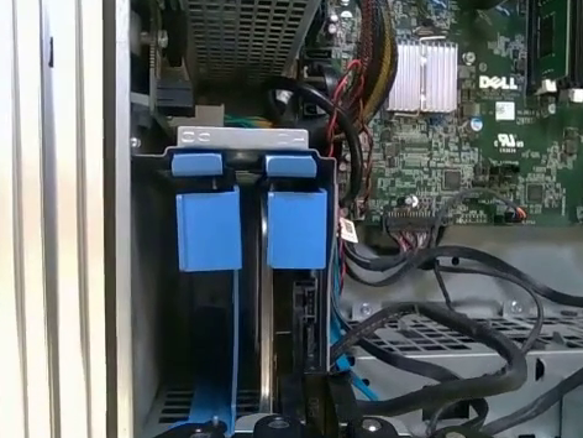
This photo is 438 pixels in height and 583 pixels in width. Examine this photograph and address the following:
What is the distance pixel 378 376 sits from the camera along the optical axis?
230mm

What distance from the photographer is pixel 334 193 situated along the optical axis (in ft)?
0.566

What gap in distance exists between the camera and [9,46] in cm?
29.4

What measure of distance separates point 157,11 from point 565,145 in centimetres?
27.8

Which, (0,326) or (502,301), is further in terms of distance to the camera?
(502,301)

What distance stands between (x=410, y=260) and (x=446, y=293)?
35 mm

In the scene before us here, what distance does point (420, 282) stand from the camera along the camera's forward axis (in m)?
0.326

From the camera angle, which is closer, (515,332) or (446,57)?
(515,332)

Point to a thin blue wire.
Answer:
[343,364]

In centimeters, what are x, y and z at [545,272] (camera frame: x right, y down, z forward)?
(17.6, 3.8, 34.3)

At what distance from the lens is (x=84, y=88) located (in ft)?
0.989

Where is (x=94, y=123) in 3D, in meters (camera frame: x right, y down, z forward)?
(-0.122, -0.059, 0.301)

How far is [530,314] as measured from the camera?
1.092ft

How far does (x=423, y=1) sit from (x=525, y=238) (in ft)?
0.560

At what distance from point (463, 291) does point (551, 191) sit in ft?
0.290

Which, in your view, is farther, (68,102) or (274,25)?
(68,102)

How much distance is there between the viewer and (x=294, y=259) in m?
0.167

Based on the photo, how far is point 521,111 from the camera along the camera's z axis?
0.328 metres
